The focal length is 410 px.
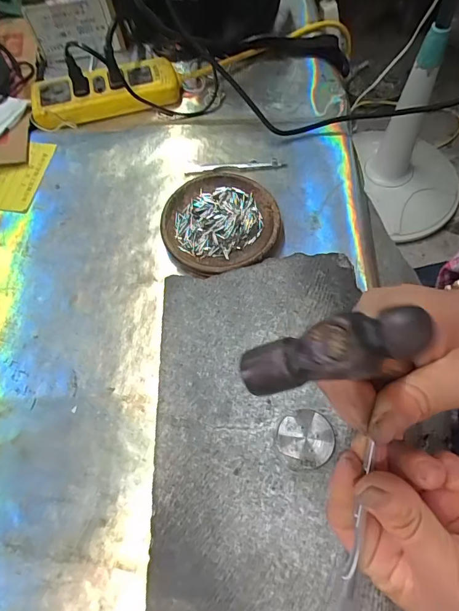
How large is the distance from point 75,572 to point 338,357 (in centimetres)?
27.5

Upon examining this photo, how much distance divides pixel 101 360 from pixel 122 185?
7.74 inches

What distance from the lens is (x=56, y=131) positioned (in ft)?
1.586

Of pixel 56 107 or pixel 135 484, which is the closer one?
pixel 135 484

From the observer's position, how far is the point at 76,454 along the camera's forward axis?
0.323 m

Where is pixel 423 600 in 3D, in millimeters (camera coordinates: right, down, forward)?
(87, 133, 183)

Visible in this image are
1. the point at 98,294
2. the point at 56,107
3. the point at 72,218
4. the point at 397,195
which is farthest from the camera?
the point at 397,195

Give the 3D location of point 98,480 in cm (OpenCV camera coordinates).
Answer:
(-10.1, 13.6, 31.4)

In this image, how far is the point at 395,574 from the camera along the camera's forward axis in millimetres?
199

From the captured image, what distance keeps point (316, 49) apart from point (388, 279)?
1.056ft

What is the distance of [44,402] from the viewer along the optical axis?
0.342 m

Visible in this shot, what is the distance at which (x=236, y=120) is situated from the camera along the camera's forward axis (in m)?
0.477

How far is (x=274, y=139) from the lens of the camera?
445mm

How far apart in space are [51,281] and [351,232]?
294mm

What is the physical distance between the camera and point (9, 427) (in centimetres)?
33.5

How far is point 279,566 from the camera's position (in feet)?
0.772

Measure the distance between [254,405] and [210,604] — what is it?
11.4cm

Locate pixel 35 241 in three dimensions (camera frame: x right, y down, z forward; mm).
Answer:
(-197, -65, 413)

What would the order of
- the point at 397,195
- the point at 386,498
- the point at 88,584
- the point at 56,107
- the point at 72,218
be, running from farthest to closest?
1. the point at 397,195
2. the point at 56,107
3. the point at 72,218
4. the point at 88,584
5. the point at 386,498

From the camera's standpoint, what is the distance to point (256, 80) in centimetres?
50.9

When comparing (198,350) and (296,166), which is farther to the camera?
(296,166)

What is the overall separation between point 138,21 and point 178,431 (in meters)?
0.479

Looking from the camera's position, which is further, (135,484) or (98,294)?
(98,294)
